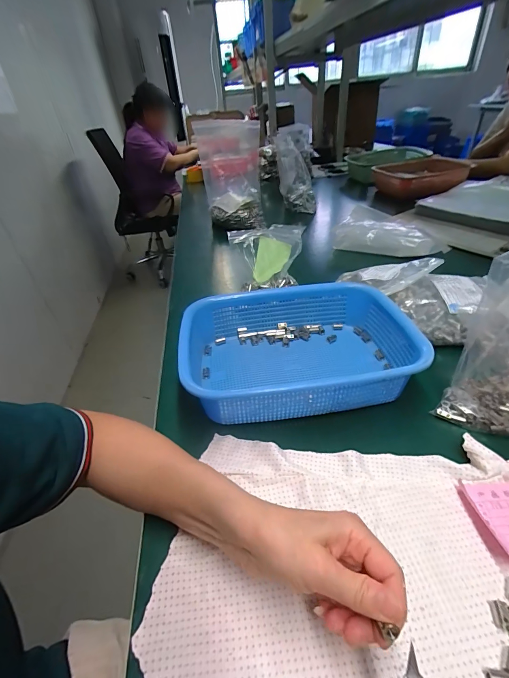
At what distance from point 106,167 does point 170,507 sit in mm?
2727

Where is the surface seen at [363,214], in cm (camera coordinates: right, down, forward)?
(29.2, -33.4, 86.3)

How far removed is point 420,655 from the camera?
0.218 meters

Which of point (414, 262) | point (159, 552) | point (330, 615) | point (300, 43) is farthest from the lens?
point (300, 43)

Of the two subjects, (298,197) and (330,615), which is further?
(298,197)

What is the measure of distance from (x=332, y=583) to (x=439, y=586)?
0.118 m

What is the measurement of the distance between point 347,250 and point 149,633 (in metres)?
0.764

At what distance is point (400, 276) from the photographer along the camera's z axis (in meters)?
0.515

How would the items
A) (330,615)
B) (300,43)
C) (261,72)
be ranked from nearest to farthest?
(330,615)
(300,43)
(261,72)

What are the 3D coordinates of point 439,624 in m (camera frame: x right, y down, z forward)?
(0.131, 0.203, 0.229)

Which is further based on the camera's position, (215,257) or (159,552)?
(215,257)

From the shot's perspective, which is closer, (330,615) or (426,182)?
(330,615)

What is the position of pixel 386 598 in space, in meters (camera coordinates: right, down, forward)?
(0.075, 0.149, 0.185)

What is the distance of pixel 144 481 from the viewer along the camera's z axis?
282 mm

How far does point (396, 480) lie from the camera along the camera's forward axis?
0.315 m

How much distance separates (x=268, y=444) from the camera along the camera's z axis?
346 millimetres

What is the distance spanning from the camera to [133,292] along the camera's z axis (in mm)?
2619

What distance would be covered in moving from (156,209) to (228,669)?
2.334m

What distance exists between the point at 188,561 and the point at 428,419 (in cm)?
29.3

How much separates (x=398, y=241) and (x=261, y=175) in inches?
38.08

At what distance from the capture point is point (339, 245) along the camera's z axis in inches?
32.72

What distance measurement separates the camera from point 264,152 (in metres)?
1.406

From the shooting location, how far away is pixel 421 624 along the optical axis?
0.753 ft
